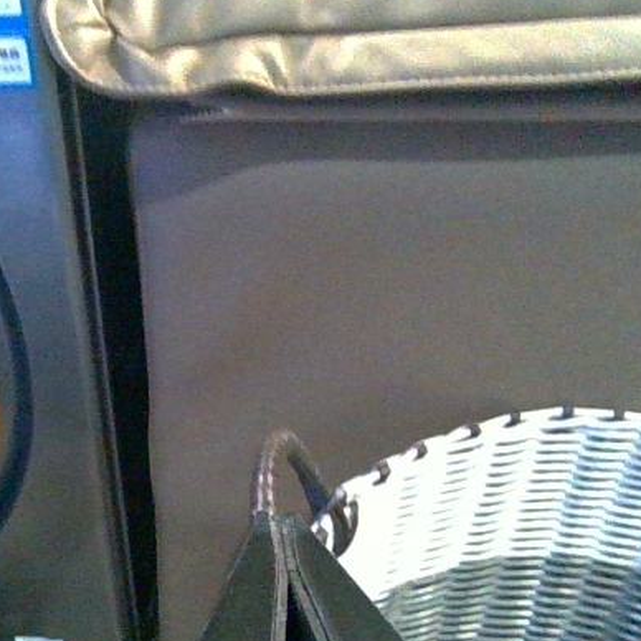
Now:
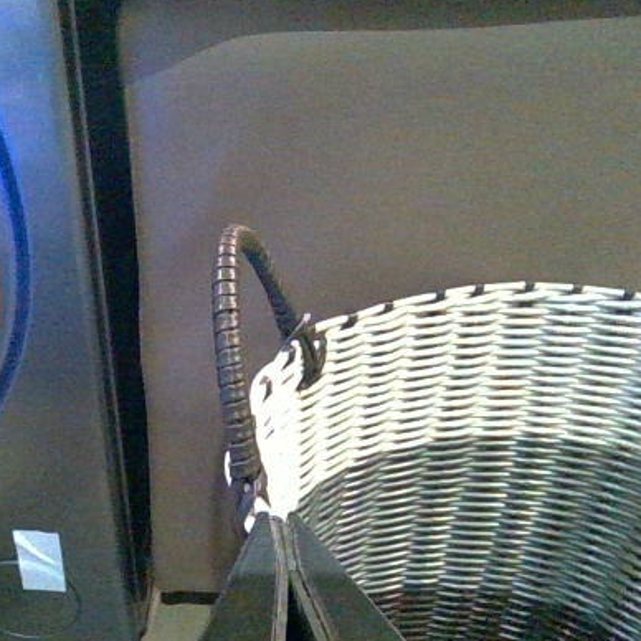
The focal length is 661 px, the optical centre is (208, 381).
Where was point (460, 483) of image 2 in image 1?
[484, 601]
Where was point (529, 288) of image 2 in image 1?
[567, 414]
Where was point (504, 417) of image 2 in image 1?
[533, 538]
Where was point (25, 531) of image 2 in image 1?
[28, 637]
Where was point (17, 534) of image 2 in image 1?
[19, 640]
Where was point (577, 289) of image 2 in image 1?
[618, 416]
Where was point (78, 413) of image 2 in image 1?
[83, 531]
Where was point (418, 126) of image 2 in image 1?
[454, 258]
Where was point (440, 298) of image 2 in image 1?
[474, 433]
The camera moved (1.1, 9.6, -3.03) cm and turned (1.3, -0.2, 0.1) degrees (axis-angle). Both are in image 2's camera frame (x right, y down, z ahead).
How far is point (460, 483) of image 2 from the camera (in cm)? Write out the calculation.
Same point in image 1: (484, 601)
Lens distortion: small
Corrected for the turn = (484, 601) rotated by (-1.3, 0.2, -0.1) degrees = (489, 618)
Shift in y = 618 - 483 = 135 px
Pixels from centre = 618 - 381 = 237 px
Depth = (focal length * move down - pixels from centre * move ahead) / shift = (661 * 9.6 - 237 * (-3.03)) / 135 = (6345.6 - (-718.11)) / 135 = 7063.71 / 135 = 52.3 cm
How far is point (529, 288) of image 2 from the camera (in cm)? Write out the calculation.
Same point in image 1: (567, 414)
Lens distortion: small
Corrected for the turn = (567, 414) rotated by (-1.3, 0.2, -0.1) degrees = (571, 429)
Shift in y = 429 - 288 = 141 px
Pixels from centre = 429 - 381 = 48 px
Depth = (focal length * move down - pixels from centre * move ahead) / shift = (661 * 9.6 - 48 * (-3.03)) / 141 = (6345.6 - (-145.44)) / 141 = 6491.04 / 141 = 46.0 cm
